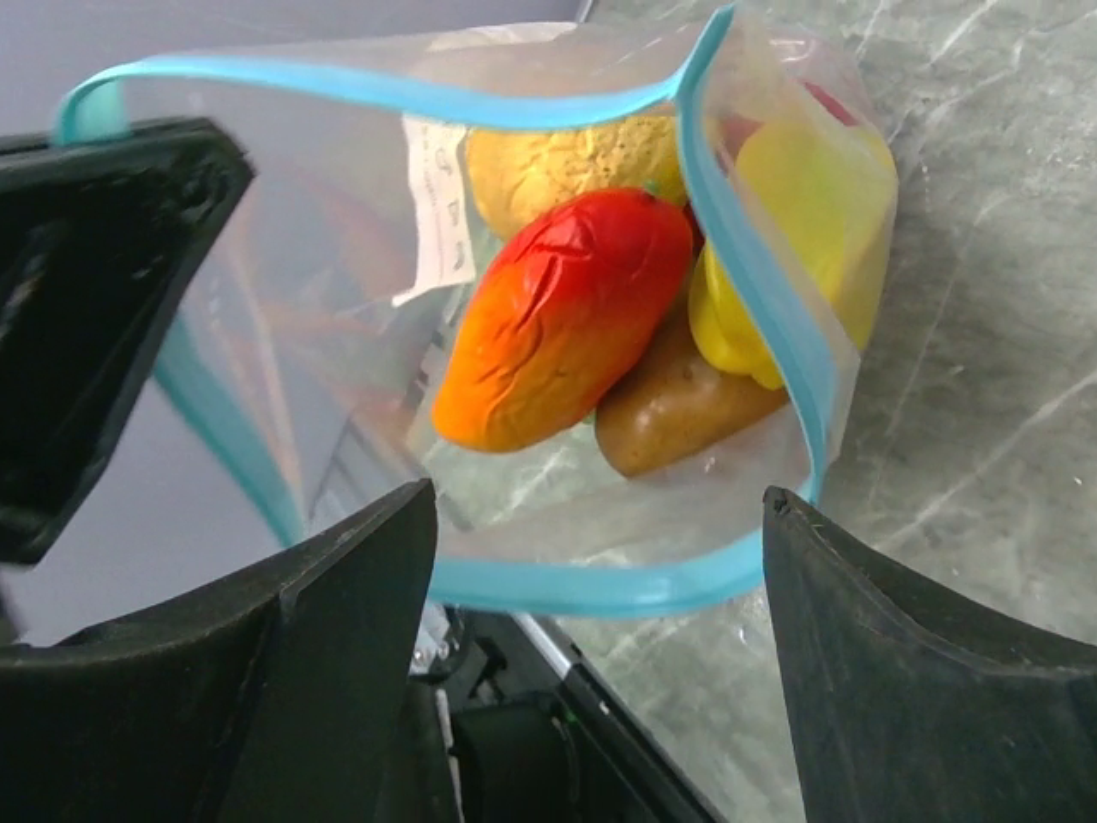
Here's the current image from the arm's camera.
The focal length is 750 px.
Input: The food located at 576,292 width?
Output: I'd put it at 2.0 in.
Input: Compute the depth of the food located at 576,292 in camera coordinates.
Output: About 8.1 in from the camera.
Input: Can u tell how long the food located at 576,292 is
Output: 3.5 in.
